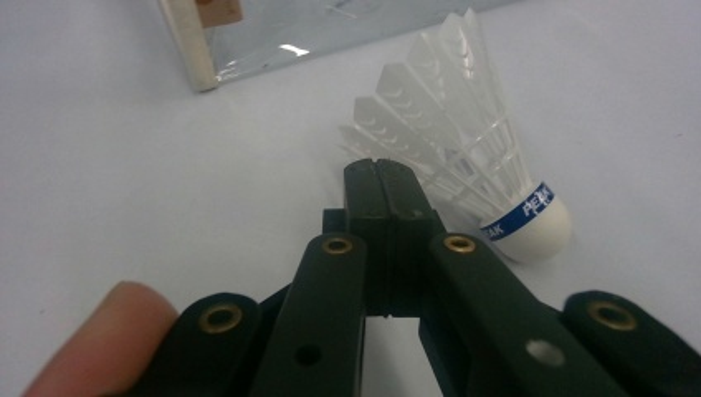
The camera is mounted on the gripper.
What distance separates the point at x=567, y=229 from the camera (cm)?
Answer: Roughly 12cm from the viewpoint.
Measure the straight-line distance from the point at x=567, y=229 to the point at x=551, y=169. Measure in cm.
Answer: Around 4cm, point to point.
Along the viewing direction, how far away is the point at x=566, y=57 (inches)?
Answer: That's 7in.
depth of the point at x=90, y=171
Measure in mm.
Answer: The point at x=90, y=171 sits about 151mm away.
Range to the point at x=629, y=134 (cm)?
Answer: It's roughly 16cm from the lens.
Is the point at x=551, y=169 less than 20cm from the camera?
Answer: yes
